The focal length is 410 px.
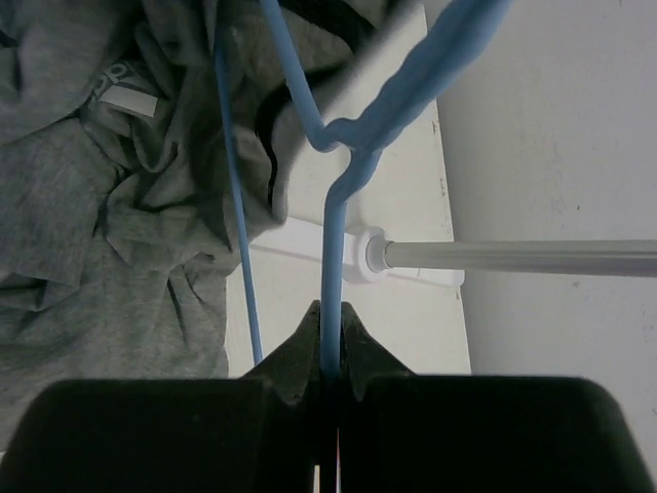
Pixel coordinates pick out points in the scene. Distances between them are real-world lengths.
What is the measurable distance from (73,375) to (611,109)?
571 mm

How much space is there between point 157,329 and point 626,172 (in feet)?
1.70

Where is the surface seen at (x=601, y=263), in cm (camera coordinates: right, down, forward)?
(17.4, 0.9, 25.1)

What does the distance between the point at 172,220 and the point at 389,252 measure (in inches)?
7.96

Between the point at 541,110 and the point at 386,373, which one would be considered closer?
the point at 386,373

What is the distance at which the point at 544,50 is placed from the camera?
1.590 feet

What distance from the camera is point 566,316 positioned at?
0.53 meters

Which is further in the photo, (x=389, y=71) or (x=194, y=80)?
(x=389, y=71)

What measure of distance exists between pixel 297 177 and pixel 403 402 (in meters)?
0.33

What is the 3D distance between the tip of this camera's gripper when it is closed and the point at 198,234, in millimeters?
113

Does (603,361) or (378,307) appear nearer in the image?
(378,307)

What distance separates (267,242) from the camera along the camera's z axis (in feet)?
1.01

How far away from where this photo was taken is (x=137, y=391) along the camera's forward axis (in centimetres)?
3.3

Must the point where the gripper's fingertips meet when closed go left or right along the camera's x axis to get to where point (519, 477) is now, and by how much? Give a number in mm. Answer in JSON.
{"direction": "right", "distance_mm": 16}

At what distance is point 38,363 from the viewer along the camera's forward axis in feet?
0.67

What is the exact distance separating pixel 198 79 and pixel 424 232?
0.37 meters

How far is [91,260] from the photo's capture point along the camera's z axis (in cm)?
22.0

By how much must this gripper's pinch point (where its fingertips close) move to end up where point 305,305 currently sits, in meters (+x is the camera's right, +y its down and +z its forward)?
(-0.019, 0.027, 0.208)

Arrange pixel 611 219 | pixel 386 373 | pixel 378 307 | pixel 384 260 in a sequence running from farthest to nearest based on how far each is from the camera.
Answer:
1. pixel 611 219
2. pixel 378 307
3. pixel 384 260
4. pixel 386 373

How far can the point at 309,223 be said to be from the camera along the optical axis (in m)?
0.34

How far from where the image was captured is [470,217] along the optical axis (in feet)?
1.92

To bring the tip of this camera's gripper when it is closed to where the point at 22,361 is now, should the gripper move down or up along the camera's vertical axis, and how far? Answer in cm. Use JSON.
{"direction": "down", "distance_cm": 3.4}

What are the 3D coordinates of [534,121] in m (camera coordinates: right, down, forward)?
(0.265, -0.163, 0.508)

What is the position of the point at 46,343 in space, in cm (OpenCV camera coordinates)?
(-14.7, 5.0, 20.8)

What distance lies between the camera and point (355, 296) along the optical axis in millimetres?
405

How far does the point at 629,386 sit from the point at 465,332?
0.681 ft

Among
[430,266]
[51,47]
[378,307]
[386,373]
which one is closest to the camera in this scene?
[386,373]
